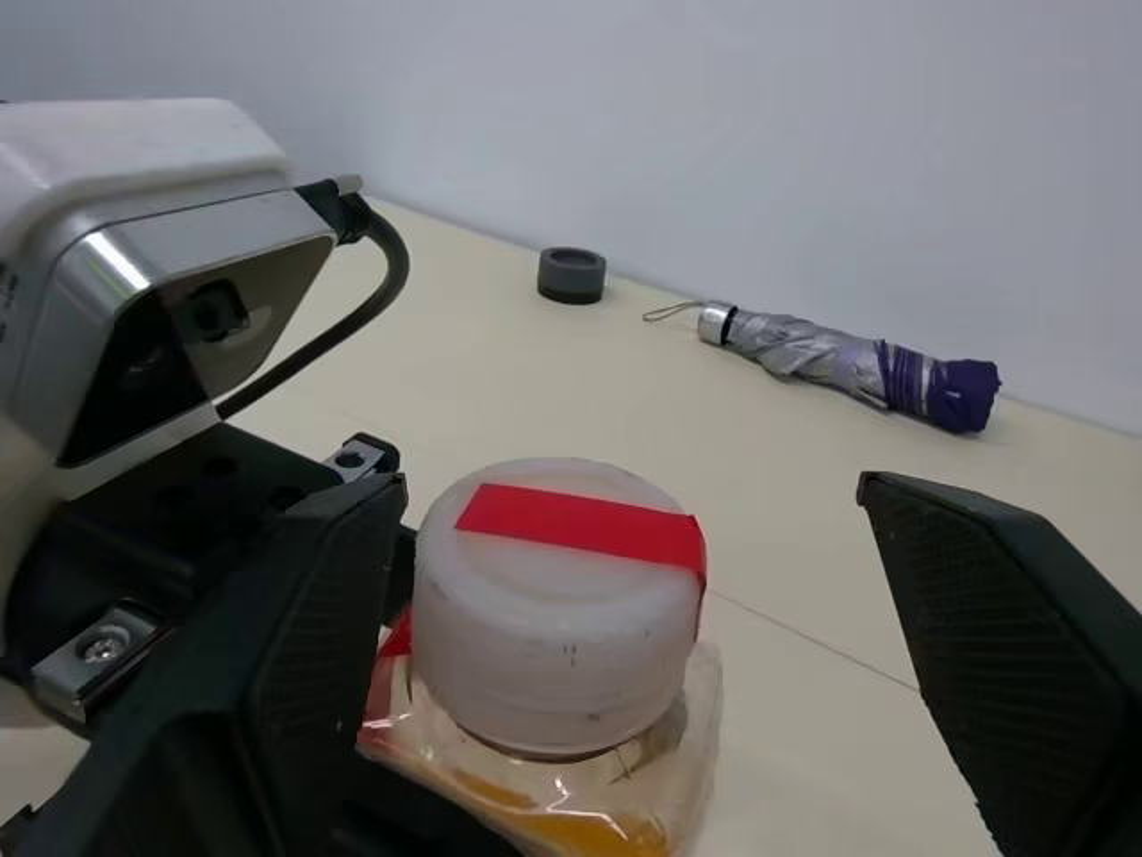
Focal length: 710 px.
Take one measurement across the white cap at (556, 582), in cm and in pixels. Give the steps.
True span ~ 4.8 cm
Opposite edges: (556, 459), (556, 754)
Span in the image = 754 - 459 = 295 px
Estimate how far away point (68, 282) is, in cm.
8.6
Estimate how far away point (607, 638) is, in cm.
9.1
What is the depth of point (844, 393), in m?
0.56
